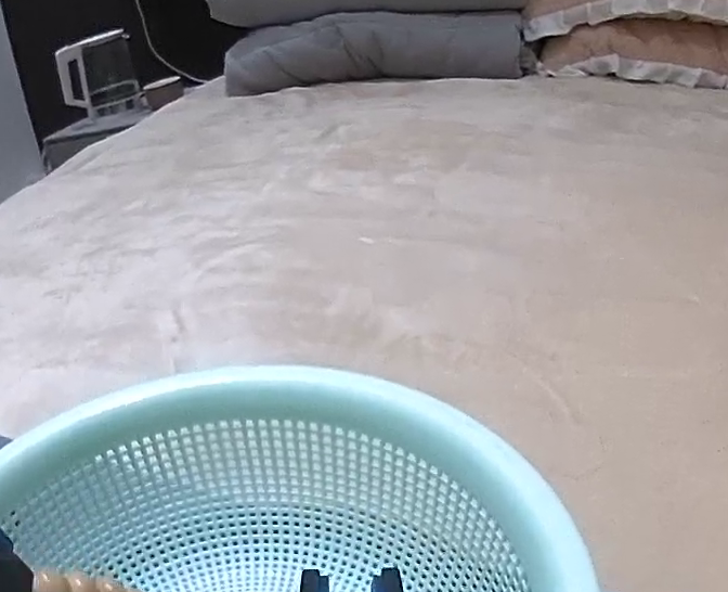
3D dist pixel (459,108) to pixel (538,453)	71.7 cm
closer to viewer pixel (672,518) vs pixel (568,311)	Pixel (672,518)
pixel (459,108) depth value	91.8 cm
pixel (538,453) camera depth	28.7 cm
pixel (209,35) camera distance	171.6 cm
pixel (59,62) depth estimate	152.3 cm
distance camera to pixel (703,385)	31.7 cm
